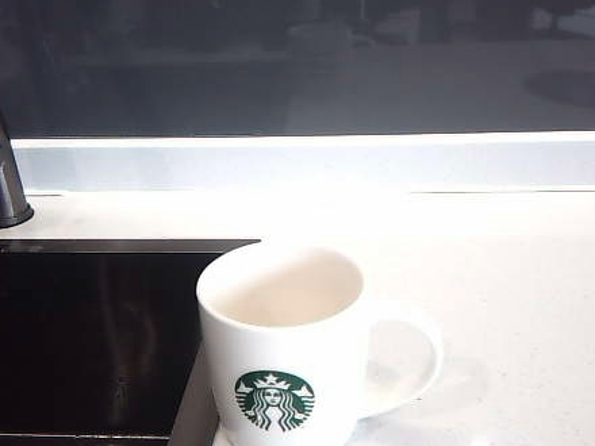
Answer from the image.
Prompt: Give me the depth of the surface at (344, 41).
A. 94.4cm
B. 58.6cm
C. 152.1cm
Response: B. 58.6cm

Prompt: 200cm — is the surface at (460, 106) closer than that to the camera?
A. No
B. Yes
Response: B. Yes

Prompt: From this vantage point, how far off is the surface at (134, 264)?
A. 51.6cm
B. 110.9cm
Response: A. 51.6cm

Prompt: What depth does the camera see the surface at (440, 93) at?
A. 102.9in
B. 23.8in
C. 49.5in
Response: B. 23.8in

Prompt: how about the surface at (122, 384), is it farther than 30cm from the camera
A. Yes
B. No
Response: A. Yes

